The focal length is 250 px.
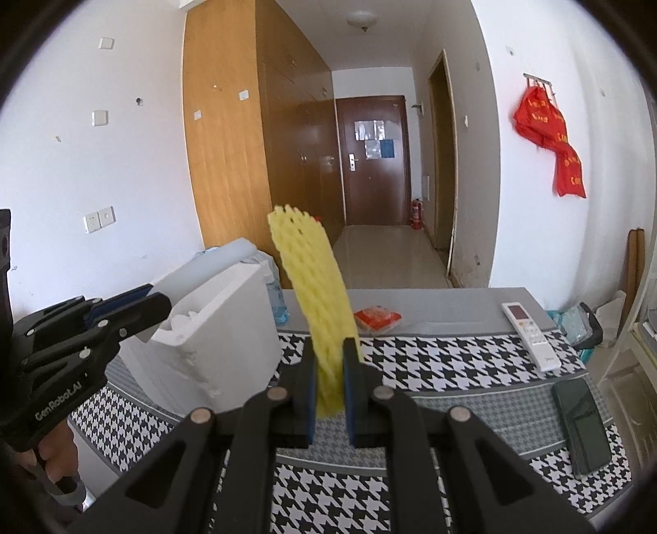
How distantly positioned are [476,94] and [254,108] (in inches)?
51.39

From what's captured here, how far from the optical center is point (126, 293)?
12.8 cm

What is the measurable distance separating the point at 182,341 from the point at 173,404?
152 mm

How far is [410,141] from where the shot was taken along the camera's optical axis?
3.129 meters

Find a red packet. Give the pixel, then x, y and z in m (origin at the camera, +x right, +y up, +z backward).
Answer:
[377, 318], at (0.083, -0.067, -0.423)

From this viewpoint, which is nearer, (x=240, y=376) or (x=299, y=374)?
(x=299, y=374)

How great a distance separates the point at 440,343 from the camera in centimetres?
37.6

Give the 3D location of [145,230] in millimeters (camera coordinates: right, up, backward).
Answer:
(-1012, 271, -1099)

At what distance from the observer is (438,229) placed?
2.591 m

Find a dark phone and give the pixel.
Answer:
[580,423]

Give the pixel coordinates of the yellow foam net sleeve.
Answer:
(316, 284)

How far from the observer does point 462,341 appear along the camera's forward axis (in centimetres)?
37.1

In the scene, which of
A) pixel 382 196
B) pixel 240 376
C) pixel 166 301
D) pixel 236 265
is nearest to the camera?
pixel 166 301

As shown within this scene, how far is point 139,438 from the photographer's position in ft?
0.746

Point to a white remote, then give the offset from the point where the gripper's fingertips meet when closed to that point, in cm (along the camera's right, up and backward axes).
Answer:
(530, 335), offset (34.1, -5.8, -18.9)

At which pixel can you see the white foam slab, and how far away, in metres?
[205, 267], 0.153 metres

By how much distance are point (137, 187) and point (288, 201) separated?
994 mm

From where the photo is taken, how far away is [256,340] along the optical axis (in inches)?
12.21

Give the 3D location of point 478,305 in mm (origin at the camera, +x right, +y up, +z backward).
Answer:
(310, -54, -452)

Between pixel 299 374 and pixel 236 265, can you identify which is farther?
pixel 236 265

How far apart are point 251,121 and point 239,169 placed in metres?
0.298

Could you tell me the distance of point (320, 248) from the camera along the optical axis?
0.426 ft

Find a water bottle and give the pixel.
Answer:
[276, 298]
